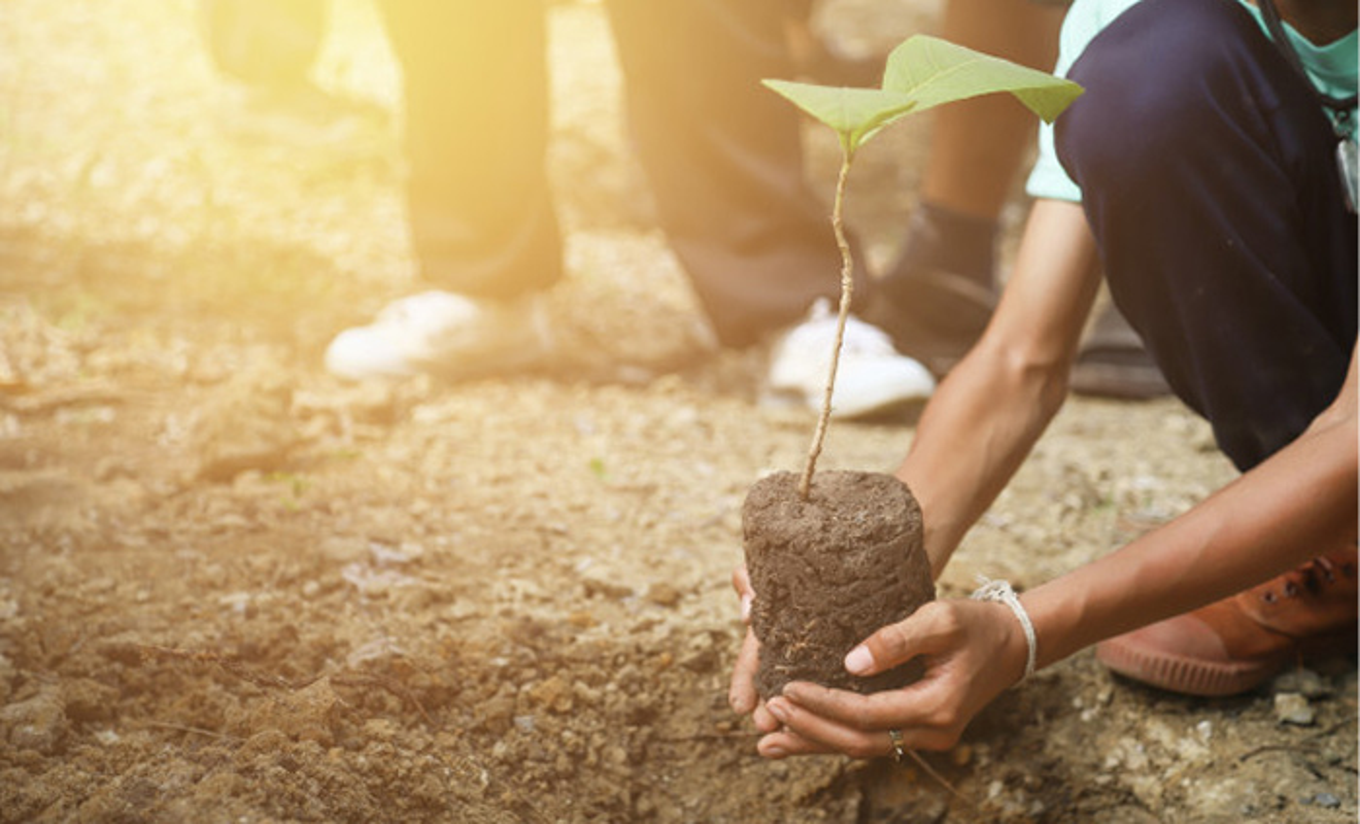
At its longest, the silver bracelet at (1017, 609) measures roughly 59mm.
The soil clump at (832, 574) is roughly 114mm across.
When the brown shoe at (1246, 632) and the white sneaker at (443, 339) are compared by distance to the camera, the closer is the brown shoe.
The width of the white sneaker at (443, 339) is 88mm.
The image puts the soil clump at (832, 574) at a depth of 1088mm.
